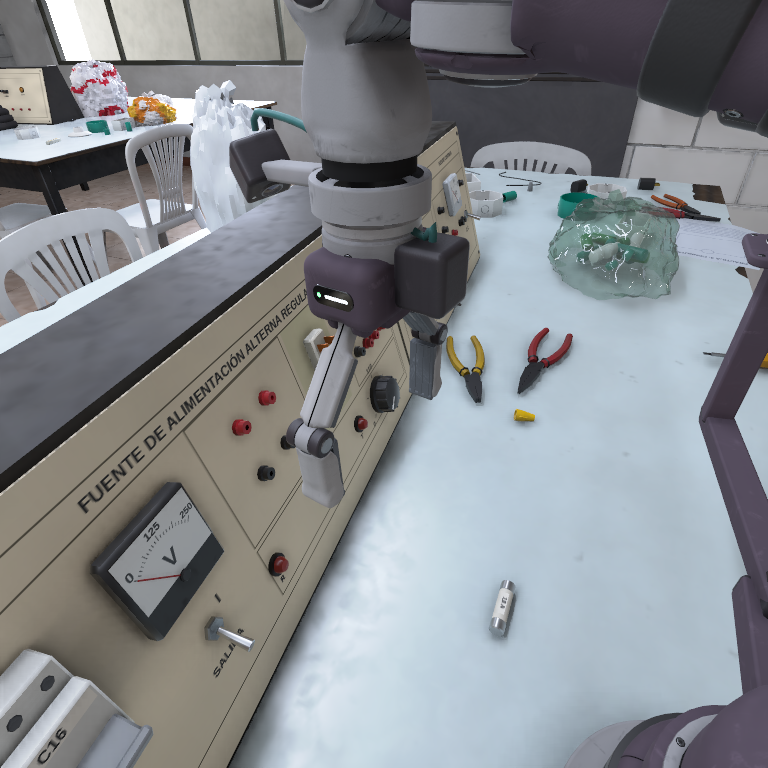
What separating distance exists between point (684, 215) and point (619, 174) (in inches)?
34.01

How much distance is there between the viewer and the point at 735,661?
0.43m

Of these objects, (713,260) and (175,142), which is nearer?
(713,260)

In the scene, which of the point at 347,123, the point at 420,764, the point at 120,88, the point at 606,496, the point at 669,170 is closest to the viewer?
the point at 347,123

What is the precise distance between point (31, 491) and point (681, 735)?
0.36 m

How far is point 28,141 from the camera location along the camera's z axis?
250.7cm

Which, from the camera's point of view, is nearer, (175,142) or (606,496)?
(606,496)

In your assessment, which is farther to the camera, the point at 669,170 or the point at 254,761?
the point at 669,170

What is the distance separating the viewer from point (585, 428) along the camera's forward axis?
0.68 meters

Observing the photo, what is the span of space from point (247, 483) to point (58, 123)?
3496mm

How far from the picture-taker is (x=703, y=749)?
8.99 inches

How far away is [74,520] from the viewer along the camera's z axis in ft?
0.92

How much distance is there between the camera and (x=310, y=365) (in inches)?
19.62

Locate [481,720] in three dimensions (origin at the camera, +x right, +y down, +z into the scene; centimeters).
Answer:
(7.9, 27.1, 40.2)

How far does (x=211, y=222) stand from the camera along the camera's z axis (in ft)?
4.01

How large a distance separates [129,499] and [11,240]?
3.820 feet

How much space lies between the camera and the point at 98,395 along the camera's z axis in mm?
299

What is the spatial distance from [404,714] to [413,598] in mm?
101

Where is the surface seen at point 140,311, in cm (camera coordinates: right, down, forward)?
(-18.8, -5.6, 38.5)

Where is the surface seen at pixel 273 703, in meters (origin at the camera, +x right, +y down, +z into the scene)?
(-0.092, 0.266, 0.416)

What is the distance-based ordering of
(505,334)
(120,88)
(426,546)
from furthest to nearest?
1. (120,88)
2. (505,334)
3. (426,546)

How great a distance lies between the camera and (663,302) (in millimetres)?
959

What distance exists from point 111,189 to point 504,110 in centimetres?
401.0
